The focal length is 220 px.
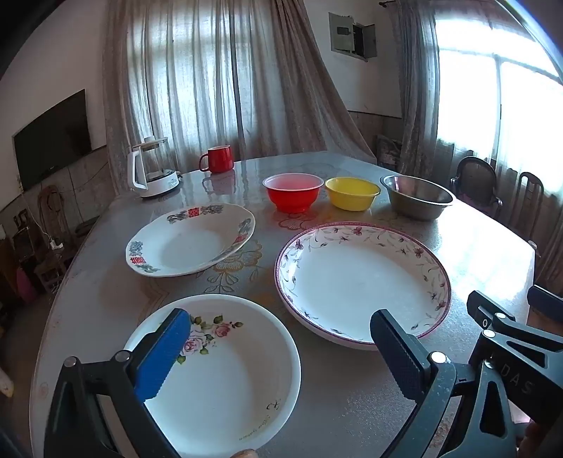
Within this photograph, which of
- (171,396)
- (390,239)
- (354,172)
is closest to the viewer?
(171,396)

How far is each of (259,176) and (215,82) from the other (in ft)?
4.722

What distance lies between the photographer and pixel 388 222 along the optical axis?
1.193ft

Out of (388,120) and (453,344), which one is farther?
(388,120)

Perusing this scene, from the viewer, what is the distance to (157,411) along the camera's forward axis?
0.117 metres

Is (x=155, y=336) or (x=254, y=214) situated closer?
(x=155, y=336)

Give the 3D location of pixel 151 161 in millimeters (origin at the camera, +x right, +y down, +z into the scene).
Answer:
(-371, -245, 508)

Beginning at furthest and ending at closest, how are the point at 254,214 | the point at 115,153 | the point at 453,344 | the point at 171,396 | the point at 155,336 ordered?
1. the point at 115,153
2. the point at 254,214
3. the point at 453,344
4. the point at 171,396
5. the point at 155,336

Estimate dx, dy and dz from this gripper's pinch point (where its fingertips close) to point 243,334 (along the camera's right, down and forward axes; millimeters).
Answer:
(-33, 47, 56)

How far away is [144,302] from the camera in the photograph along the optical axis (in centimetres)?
22.9

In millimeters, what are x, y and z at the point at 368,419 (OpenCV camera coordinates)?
(69, 135, 118)

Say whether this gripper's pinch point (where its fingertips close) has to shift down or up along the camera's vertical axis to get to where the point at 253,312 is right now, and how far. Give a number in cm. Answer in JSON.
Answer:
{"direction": "down", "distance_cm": 2.5}

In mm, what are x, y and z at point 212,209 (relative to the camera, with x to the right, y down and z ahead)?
(-122, -67, 370)

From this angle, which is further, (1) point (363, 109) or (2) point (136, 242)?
(1) point (363, 109)

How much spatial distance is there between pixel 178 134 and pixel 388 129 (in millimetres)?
2548

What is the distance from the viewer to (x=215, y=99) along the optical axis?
4.706 feet

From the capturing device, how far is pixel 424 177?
78.04 inches

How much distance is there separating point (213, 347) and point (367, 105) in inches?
118.05

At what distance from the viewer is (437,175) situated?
1868mm

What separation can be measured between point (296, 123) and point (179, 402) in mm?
1952

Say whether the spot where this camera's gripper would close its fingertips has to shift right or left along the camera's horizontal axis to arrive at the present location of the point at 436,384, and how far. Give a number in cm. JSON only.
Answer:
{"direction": "right", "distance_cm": 5.0}

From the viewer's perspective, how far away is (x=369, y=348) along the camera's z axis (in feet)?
0.489

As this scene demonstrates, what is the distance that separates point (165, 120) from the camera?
4.450 feet

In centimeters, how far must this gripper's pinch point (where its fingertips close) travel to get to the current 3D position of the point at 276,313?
9.4

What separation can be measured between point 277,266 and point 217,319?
87 millimetres

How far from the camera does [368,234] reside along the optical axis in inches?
11.74

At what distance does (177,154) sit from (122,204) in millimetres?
1250
